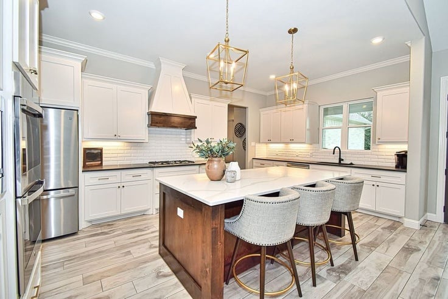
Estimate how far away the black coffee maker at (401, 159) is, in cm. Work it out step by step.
Opposite edges: (401, 150), (401, 169)
Physical span: about 33.0 cm
Span in pixels = 169 - 150 = 19 px
Focal length: about 210 px
Distance from the camera = focal length * physical span / span in pixels = 210 * 33.0 / 19 = 364.7 cm
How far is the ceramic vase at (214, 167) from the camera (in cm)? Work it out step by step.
Opposite edges: (215, 157), (215, 181)
Physical span: about 24.9 cm
Span in pixels = 181 - 157 = 24 px
Distance from the camera = focal length * physical span / span in pixels = 210 * 24.9 / 24 = 217.9 cm
